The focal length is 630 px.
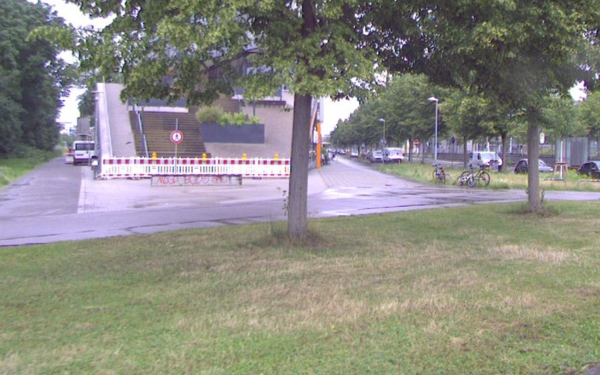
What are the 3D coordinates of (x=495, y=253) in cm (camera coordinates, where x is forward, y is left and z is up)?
(981, -306, -98)

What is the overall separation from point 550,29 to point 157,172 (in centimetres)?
2561

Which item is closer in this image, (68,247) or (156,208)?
(68,247)

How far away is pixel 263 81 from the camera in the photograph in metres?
7.94

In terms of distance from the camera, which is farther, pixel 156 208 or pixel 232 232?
pixel 156 208

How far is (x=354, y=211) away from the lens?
1690cm

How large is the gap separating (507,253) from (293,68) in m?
4.46

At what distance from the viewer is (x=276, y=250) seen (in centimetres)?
1017

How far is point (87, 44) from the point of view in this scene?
923cm

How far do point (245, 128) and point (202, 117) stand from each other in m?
2.75

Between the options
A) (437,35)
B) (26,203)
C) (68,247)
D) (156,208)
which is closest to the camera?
(437,35)

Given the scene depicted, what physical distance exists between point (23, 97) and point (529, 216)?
74383mm

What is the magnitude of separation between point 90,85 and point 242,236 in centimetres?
408

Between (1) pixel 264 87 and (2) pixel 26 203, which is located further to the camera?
(2) pixel 26 203

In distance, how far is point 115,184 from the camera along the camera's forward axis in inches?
1076

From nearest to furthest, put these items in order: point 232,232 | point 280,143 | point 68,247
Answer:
point 68,247 → point 232,232 → point 280,143

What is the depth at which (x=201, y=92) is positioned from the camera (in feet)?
31.1

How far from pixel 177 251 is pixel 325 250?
233 centimetres

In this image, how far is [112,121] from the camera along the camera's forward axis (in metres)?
40.0

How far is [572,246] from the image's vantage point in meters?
10.5

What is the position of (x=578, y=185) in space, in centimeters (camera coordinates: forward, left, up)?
(2931, -1308, 10)

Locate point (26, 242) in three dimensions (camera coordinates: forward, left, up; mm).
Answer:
(10495, 4485, -858)

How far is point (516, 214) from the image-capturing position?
54.3ft
